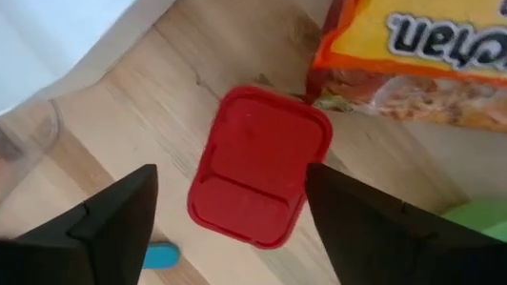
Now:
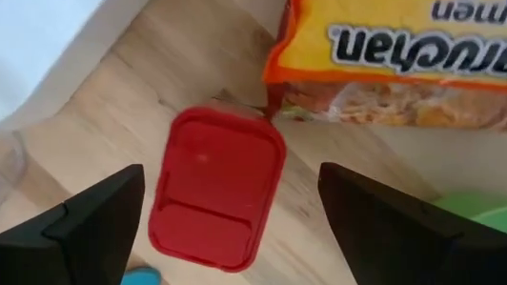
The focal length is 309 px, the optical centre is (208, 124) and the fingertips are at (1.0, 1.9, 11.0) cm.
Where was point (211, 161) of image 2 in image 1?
[258, 138]
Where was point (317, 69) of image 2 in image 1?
[371, 57]
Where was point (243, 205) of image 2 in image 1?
[284, 184]
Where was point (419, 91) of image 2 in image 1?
[467, 91]
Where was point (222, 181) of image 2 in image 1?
[266, 159]
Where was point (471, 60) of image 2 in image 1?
out of view
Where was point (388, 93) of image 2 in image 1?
[434, 90]
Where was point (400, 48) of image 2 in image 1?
[461, 42]
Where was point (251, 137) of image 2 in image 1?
[299, 118]
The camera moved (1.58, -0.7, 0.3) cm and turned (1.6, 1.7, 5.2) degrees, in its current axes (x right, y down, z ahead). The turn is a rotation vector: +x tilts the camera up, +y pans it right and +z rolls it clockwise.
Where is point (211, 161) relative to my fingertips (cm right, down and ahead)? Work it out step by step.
Same point in image 1: (258, 138)
Lens distortion: small
Without the rotation = (258, 138) rotated by (-1.6, -1.7, -5.2) degrees = (250, 142)
Shift in x = 250 - 211 = 39 px
Pixels from centre = 250 - 208 = 42 px
Depth = (focal length × move right - pixels from centre × move ahead) / shift = (309 × 1.58 - 42 × 0.3) / 39 = (488.22 - 12.6) / 39 = 475.62 / 39 = 12.2 cm
Right of the camera = (x - centre x) × depth / focal length = (211 - 208) × 12.2 / 309 = 0.1 cm
Down from the camera = (y - centre y) × depth / focal length = (161 - 124) × 12.2 / 309 = 1.5 cm
Offset = (right, down, depth) - fingertips = (0.1, 1.5, 12.2) - (1.0, 1.9, 11.0) = (-0.9, -0.4, 1.2) cm
Between the fingers? maybe
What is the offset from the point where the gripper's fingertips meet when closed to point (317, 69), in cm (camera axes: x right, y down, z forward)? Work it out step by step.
Same point in image 1: (371, 57)
Lens distortion: small
Without the rotation = (371, 57) rotated by (-1.6, -1.7, -5.2) degrees = (352, 53)
Shift in x = 352 - 317 = 35 px
Pixels from centre = 352 - 208 = 144 px
Depth = (focal length × move right - pixels from centre × move ahead) / shift = (309 × 1.58 - 144 × 0.3) / 35 = (488.22 - 43.2) / 35 = 445.02 / 35 = 12.7 cm
Right of the camera = (x - centre x) × depth / focal length = (317 - 208) × 12.7 / 309 = 4.5 cm
Down from the camera = (y - centre y) × depth / focal length = (69 - 124) × 12.7 / 309 = -2.3 cm
Offset = (right, down, depth) - fingertips = (4.5, -2.3, 12.7) - (1.0, 1.9, 11.0) = (3.5, -4.2, 1.7) cm
Between the fingers? no
